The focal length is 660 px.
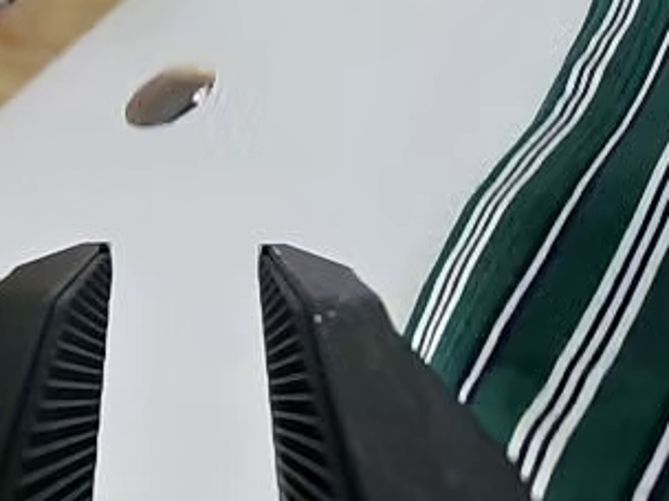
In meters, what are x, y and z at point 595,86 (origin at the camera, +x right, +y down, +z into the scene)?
(0.083, -0.054, 0.237)

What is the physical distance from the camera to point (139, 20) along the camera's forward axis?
0.416 meters

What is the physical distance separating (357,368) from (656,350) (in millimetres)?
127

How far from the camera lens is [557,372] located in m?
0.174

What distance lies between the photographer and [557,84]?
24.5 centimetres

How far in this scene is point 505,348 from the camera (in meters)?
0.182

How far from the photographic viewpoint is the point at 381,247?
0.726ft

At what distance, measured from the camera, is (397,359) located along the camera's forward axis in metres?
0.070

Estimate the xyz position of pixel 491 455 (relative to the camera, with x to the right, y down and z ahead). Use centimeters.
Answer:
(1.3, 1.8, 6.3)

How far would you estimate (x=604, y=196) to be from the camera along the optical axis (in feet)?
0.671

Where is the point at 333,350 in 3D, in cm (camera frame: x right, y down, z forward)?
(0.0, 1.0, 6.8)

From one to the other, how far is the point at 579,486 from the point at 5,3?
550 millimetres

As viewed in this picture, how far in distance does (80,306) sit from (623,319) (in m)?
0.143

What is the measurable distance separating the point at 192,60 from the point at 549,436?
0.892 ft

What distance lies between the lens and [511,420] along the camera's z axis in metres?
0.169

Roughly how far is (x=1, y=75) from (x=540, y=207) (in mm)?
390

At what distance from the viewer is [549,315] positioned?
0.606 feet
